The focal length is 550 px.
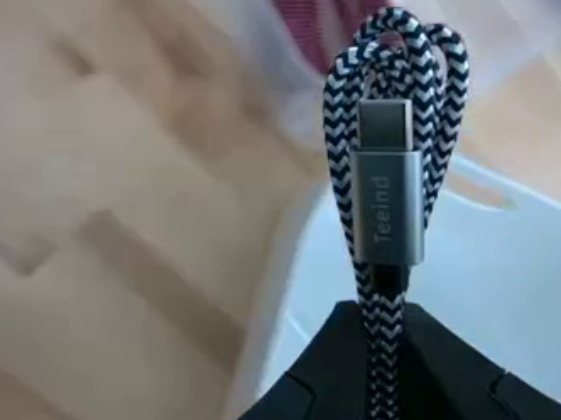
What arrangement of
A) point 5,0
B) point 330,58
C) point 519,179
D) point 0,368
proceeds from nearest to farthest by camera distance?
point 0,368, point 5,0, point 330,58, point 519,179

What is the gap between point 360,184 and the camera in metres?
0.084

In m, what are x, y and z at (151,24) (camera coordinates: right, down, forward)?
(-0.059, -0.087, 0.270)

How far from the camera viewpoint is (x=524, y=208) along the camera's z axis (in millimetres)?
325

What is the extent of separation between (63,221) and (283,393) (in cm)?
19.9

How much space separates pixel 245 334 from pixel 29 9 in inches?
6.78

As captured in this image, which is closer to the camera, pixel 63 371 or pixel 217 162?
pixel 63 371

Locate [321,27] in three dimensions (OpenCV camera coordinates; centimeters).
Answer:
(2.2, -9.2, 28.3)

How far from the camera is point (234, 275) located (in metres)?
0.264

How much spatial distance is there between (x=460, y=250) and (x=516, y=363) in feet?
0.226

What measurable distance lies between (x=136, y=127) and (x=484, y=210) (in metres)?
0.197

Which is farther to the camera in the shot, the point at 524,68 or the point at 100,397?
the point at 524,68

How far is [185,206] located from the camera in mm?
262

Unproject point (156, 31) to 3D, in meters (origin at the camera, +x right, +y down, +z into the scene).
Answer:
(-0.057, -0.084, 0.270)

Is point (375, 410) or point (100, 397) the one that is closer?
point (375, 410)

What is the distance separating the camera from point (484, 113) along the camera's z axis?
327 mm

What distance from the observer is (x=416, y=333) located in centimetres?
9.0

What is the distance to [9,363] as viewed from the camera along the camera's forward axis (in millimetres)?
230

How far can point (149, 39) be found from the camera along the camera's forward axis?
0.880 ft

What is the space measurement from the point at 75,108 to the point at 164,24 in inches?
2.32

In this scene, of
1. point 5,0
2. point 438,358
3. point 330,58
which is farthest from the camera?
point 330,58

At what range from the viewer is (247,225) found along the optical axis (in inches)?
10.63

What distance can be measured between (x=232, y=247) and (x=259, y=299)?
0.028m
